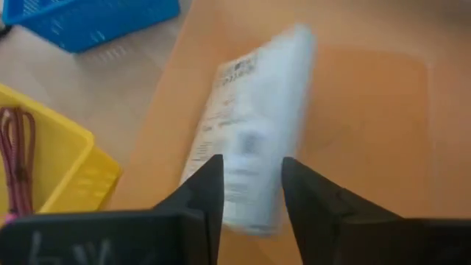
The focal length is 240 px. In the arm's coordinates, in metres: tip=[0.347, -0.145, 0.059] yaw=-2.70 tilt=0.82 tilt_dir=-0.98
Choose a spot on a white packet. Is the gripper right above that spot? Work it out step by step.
White packet: at (253, 126)
Going straight down, the gripper lands at: (258, 174)
Gap right in the image ≈ -0.001 m
Gap up in the image ≈ 0.025 m
Image right, in the arm's axes = (cos(yaw), sin(yaw)) = (cos(-2.70), sin(-2.70)) = (-0.904, -0.427)
Image up, in the arm's axes = (-sin(yaw), cos(yaw)) = (0.427, -0.904)
Move = gap right * image right + gap up * image up = -0.001 * (-0.904, -0.427) + 0.025 * (0.427, -0.904) = (0.012, -0.022) m
Target = tip + move = (0.347, -0.145) + (0.012, -0.022) = (0.359, -0.167) m
Distance to move = sqrt(0.012^2 + (-0.022)^2) = 0.025 m
Lined up (within 0.02 m)? 0.025 >= 0.02, so no
